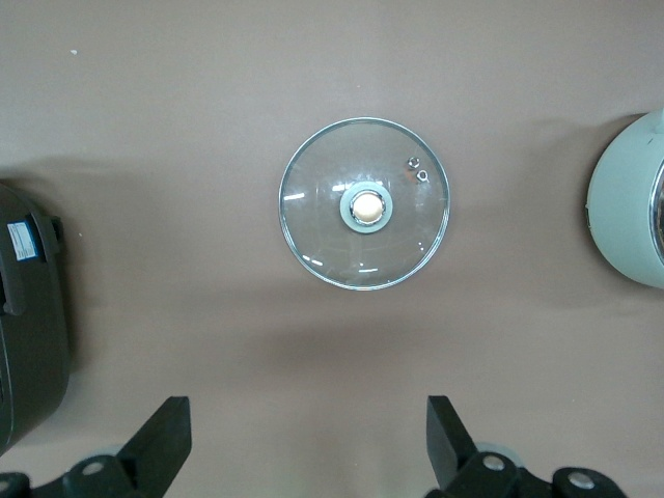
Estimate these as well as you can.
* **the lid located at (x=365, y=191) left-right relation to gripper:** Right
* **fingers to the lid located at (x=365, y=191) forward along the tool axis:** 362 millimeters
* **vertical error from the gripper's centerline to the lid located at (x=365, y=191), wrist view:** Up: 110 millimeters
